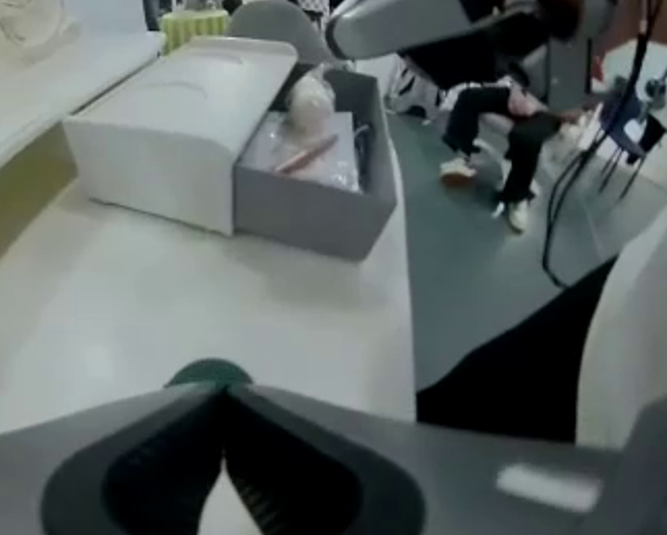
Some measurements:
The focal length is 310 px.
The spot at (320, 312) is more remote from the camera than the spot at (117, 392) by 6.9 cm.
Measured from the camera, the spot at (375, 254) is 25.5 cm away.
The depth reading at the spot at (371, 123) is 31.3 cm.
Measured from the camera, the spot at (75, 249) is 18.2 cm away.
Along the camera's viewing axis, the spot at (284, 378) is 18.2 cm out.
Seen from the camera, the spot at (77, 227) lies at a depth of 19.3 cm.
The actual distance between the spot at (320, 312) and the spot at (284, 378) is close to 5.1 cm.
